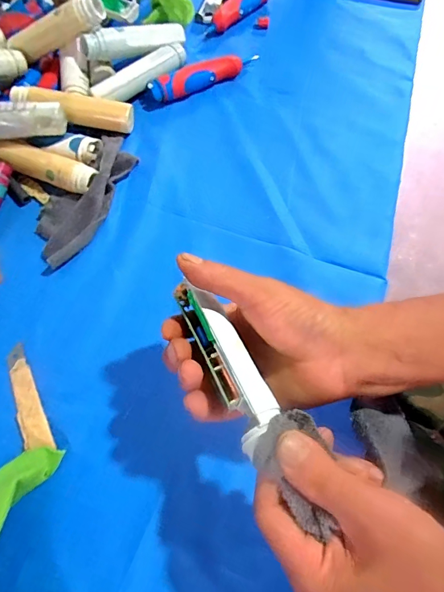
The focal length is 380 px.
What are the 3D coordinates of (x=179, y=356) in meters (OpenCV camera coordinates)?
(-0.028, 0.040, 0.255)

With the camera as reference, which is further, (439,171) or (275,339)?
(439,171)

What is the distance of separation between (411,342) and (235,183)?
277 millimetres

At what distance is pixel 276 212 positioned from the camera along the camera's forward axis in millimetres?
420

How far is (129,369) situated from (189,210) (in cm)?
18.7

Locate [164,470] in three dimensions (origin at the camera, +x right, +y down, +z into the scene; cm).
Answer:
(-4.8, 14.8, 32.4)

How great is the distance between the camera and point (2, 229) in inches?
17.39

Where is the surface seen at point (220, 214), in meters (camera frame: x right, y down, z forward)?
(-0.002, -0.092, 0.429)

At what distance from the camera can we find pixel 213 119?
19.20 inches

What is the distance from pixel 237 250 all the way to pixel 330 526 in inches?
10.68

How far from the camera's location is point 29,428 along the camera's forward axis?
341mm

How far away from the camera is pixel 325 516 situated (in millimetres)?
208

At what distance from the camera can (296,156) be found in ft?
1.495

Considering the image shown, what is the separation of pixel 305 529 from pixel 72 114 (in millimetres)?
480

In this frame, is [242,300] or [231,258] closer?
[242,300]

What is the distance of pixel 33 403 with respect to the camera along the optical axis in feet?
1.150

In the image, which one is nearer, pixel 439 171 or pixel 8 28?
pixel 8 28

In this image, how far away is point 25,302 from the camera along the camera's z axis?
15.56 inches

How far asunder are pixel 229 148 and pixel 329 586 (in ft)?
1.412

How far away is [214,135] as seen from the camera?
478mm

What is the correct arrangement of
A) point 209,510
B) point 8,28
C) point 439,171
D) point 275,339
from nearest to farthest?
point 275,339 < point 209,510 < point 8,28 < point 439,171

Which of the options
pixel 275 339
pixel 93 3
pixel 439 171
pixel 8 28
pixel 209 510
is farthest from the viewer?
pixel 439 171

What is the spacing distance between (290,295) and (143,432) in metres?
0.186
